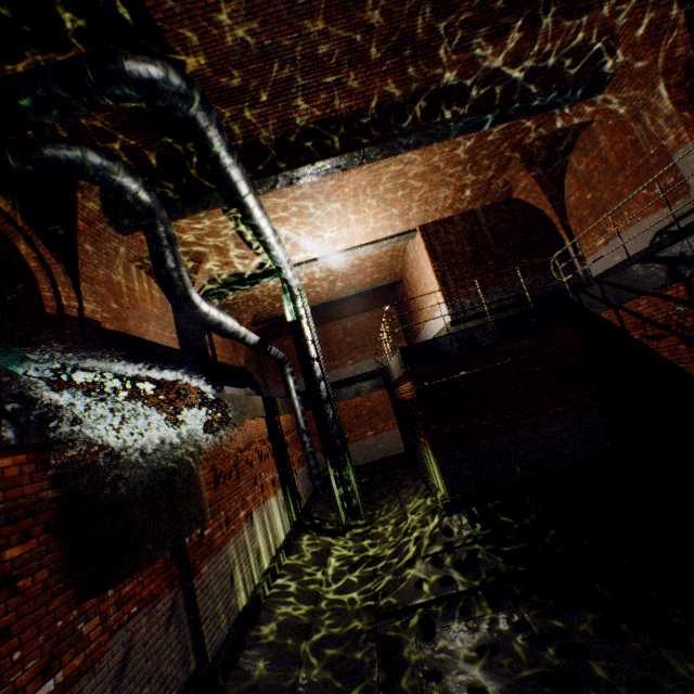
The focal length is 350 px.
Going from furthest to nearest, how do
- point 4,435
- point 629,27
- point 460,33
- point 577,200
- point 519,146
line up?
point 577,200, point 519,146, point 629,27, point 460,33, point 4,435

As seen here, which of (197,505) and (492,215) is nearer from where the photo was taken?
(197,505)

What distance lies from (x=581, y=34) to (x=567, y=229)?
20.9 feet

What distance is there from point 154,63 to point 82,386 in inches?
236

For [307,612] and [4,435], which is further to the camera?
[307,612]

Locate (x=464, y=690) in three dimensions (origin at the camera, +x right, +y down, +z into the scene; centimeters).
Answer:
(163, 474, 479)

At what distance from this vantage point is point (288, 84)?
21.0 feet

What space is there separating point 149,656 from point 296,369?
18.0 metres

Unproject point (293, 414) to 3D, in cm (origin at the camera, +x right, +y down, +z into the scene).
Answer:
(-251, 316, 1620)

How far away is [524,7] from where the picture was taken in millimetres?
6277

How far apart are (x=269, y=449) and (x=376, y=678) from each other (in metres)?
6.87

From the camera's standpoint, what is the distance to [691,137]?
300 inches

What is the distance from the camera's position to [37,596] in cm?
313

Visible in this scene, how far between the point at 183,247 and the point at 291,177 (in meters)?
4.43

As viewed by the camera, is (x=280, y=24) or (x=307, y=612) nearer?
(x=280, y=24)

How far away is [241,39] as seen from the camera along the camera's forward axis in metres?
5.49

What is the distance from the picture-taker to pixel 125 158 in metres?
6.88

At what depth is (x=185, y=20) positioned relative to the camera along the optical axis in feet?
16.4

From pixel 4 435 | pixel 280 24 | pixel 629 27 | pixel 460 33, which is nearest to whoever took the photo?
pixel 4 435

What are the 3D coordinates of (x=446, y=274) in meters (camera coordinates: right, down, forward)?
(3.56, -2.58, 12.44)

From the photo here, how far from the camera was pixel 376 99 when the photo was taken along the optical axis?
7137mm

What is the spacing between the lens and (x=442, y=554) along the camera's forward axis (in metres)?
7.76

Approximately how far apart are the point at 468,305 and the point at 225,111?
9188 mm
